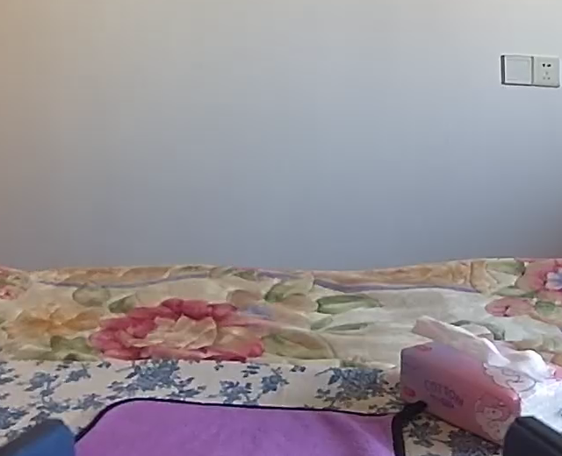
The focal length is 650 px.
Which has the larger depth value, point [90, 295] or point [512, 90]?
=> Point [512, 90].
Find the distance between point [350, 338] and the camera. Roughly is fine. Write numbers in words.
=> Eighty-seven centimetres.
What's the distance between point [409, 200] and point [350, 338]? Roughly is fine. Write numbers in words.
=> One hundred two centimetres.
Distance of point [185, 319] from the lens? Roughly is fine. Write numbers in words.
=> Ninety-five centimetres.
